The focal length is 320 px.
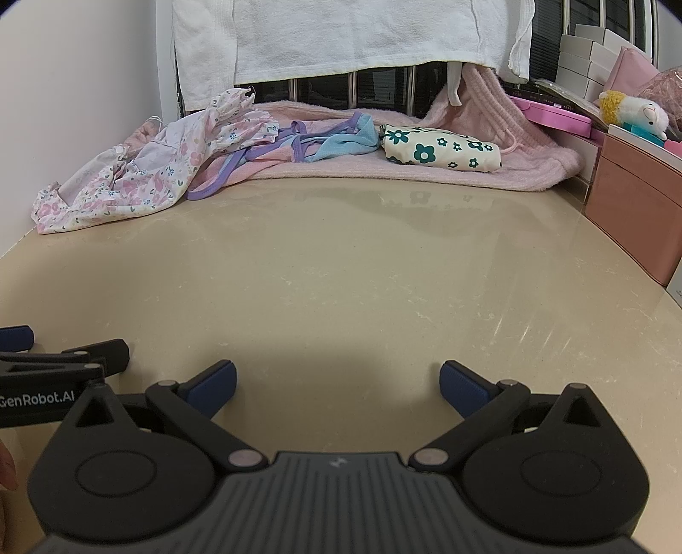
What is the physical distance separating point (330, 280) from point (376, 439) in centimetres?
11.8

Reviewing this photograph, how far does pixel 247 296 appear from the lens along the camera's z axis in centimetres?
20.5

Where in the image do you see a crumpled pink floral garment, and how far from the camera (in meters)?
(141, 174), 0.366 meters

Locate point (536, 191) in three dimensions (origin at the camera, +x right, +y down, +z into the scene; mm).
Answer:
(288, -148, 396)

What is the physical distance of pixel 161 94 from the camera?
633mm

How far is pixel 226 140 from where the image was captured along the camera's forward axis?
35.3cm

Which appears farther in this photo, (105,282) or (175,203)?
(175,203)

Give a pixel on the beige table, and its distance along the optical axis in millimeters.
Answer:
(362,264), 236 millimeters

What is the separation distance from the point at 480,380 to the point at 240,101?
0.41m

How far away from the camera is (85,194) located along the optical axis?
12.85 inches

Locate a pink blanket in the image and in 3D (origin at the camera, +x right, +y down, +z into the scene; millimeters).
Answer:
[533, 166], at (300, -195, 410)

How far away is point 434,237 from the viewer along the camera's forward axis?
27.1cm

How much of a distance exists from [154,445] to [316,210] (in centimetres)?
28.3

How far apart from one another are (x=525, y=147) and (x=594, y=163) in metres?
0.14

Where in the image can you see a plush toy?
(635, 113)

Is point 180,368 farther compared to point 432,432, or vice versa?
point 180,368

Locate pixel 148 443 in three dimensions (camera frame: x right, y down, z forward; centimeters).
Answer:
(-3.9, 3.1, 5.0)

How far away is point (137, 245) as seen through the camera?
26.3 centimetres

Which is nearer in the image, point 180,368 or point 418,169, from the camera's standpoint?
point 180,368

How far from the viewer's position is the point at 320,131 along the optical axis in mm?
466

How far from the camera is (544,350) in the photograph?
167 mm
